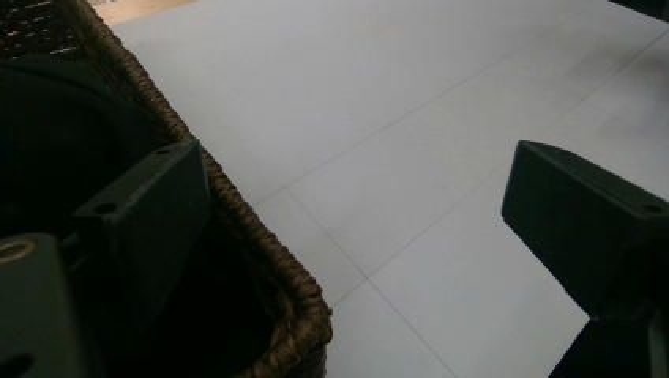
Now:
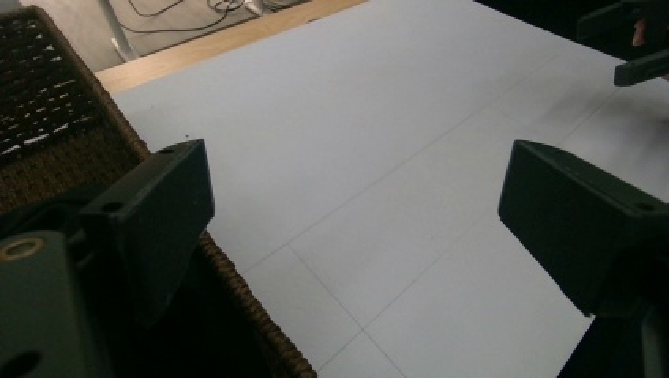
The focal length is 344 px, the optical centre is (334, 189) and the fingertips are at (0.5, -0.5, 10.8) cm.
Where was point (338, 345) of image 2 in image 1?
[341, 293]
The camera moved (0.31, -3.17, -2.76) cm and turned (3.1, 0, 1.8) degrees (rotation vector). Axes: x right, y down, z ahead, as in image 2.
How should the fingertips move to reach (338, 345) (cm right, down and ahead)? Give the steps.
In image 1: (341, 293)
Lens distortion: small
Without the rotation = (341, 293) rotated by (-3.1, 0, -1.8) degrees = (345, 313)
Disparity in y = 313 - 345 = -32 px
Pixels from centre = 313 - 189 = 124 px
Depth = (focal length × move down - pixels from centre × move ahead) / disparity = (344 × (-3.17) - 124 × (-2.76)) / (-32) = (-1090.48 - (-342.24)) / (-32) = -748.24 / (-32) = 23.4 cm
Right of the camera = (x - centre x) × depth / focal length = (338 - 334) × 23.4 / 344 = 0.3 cm
Down from the camera = (y - centre y) × depth / focal length = (345 - 189) × 23.4 / 344 = 10.6 cm
Offset = (right, down, depth) - fingertips = (0.3, 10.6, 23.4) - (0.5, -0.5, 10.8) = (-0.2, 11.1, 12.6) cm
Between the fingers? no
